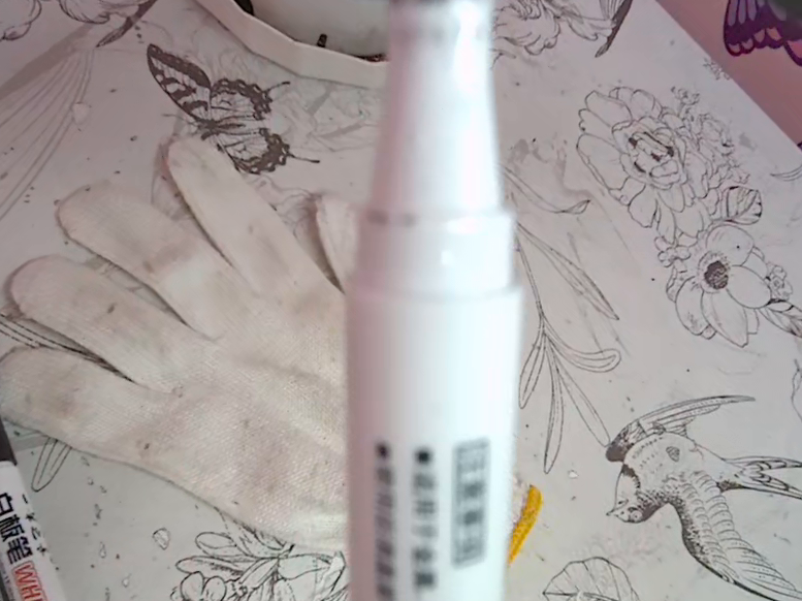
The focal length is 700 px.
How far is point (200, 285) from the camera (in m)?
0.276
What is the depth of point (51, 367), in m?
0.242
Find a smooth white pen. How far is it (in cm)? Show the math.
Position in the image: (430, 331)
Opposite edges: (347, 391), (516, 395)
Size in the image = √((516 - 347)² + (395 - 391)²) = 169 px
True size ≈ 1.2 cm
Distance from the camera = focal length × true size / size in the image = 700 × 1.2 / 169 = 5.0 cm
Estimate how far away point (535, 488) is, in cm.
29.5
